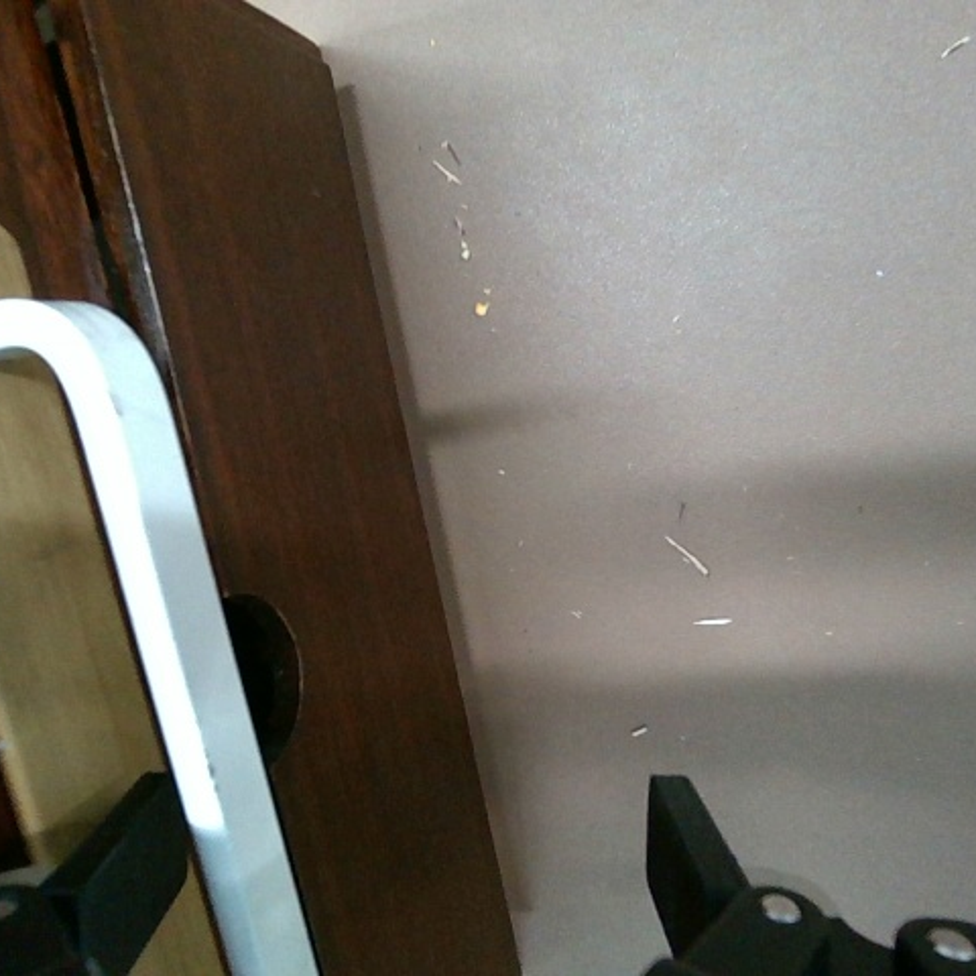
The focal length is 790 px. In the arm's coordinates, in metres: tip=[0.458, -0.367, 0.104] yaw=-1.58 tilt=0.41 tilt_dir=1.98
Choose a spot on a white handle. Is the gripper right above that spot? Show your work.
White handle: at (102, 364)
Going straight down, the gripper lands at: (561, 601)
Offset right in the picture ≈ -0.030 m
Offset up in the picture ≈ 0.092 m
Picture right, in the arm's axes = (cos(yaw), sin(yaw)) = (cos(-1.58), sin(-1.58)) = (-0.009, -1.000)
Picture up, in the arm's axes = (-sin(yaw), cos(yaw)) = (1.000, -0.009)
Move = offset right × picture right + offset up × picture up = -0.030 × (-0.009, -1.000) + 0.092 × (1.000, -0.009) = (0.092, 0.029) m
Target = tip + move = (0.458, -0.367) + (0.092, 0.029) = (0.550, -0.338) m
Distance to move = √(0.092² + 0.029²) = 0.096 m
Lined up (within 0.02 m)? 0.096 ≥ 0.02, so no
